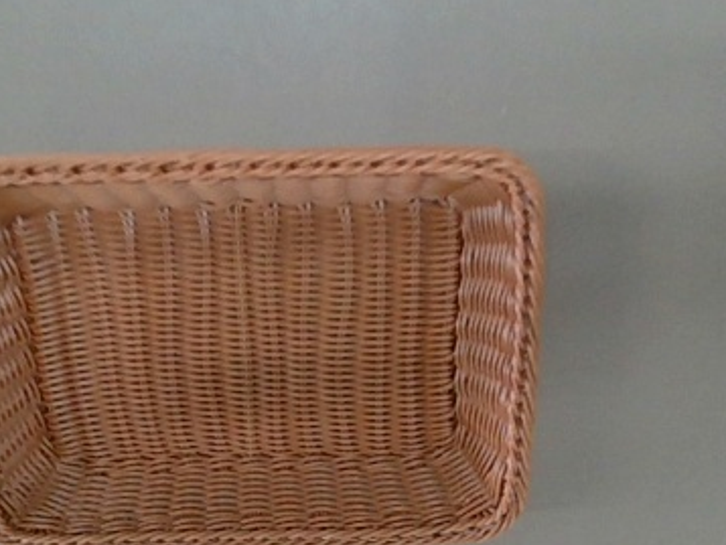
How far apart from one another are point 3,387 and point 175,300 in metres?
0.119

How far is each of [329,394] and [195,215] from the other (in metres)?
0.143

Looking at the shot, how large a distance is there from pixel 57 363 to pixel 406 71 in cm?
28.3

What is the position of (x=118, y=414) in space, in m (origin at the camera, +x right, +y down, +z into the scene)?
(-0.161, 0.094, 0.504)

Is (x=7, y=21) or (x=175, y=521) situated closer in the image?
(x=7, y=21)

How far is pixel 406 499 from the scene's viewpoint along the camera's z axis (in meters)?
0.496

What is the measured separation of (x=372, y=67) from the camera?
464 mm

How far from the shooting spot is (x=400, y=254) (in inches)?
19.20

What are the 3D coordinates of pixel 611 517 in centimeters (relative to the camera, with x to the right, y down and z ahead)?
(17.4, 17.3, 55.1)

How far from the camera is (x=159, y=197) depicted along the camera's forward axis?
0.453 metres

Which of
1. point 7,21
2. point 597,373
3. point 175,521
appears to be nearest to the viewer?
point 7,21

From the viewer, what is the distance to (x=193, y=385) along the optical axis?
1.651 ft

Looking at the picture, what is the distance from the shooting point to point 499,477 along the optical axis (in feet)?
1.566

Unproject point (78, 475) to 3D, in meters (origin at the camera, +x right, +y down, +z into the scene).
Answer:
(-0.190, 0.135, 0.504)

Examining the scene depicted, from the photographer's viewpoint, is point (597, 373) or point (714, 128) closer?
point (714, 128)

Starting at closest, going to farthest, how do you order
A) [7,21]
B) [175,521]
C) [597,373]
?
[7,21], [175,521], [597,373]

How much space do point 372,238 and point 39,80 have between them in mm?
215

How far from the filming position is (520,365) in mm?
454

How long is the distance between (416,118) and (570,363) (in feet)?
0.618

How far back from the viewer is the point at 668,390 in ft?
1.735

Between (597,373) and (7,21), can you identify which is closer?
(7,21)

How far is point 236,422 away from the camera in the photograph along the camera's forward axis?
1.678 feet

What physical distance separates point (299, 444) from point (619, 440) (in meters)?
0.217
